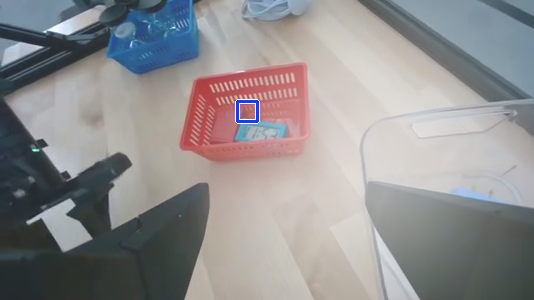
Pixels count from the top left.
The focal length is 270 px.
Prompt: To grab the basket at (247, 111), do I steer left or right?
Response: left

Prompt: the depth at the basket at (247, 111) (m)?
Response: 0.390 m

